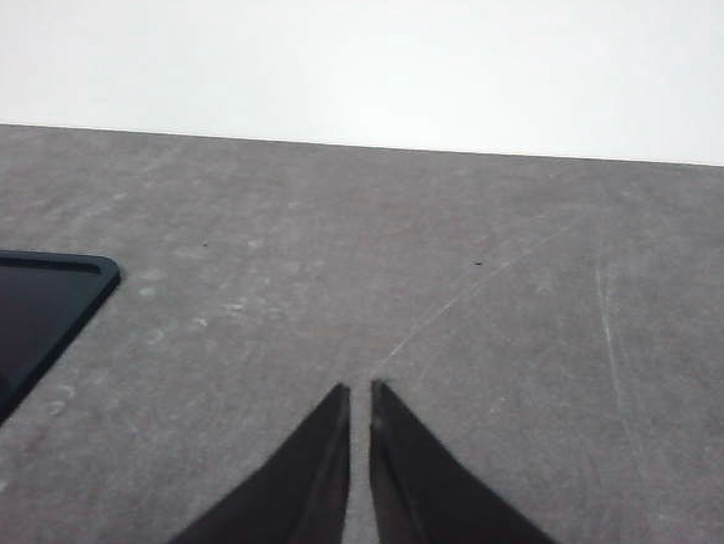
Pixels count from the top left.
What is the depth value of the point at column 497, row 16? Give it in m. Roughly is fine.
0.64

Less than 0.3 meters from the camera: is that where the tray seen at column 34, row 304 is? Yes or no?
no

